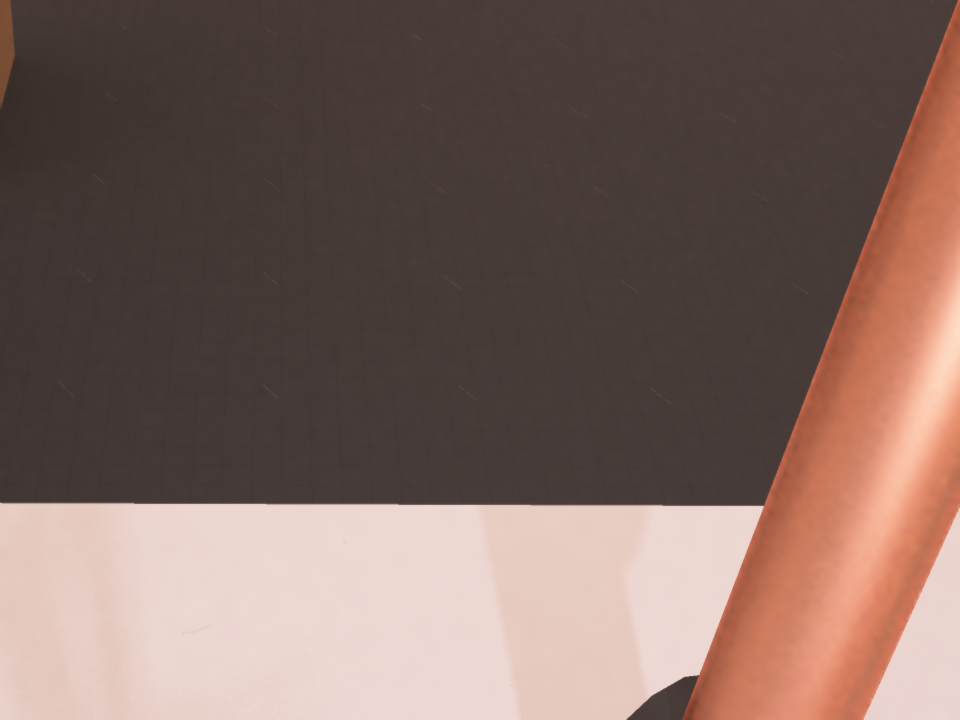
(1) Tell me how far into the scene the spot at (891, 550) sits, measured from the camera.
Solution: 42.2 cm
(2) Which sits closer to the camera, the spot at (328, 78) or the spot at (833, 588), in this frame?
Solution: the spot at (833, 588)
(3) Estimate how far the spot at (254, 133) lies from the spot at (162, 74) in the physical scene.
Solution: 22.2 cm
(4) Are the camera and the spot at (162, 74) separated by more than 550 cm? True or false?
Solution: false
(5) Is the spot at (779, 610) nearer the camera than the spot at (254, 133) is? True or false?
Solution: true
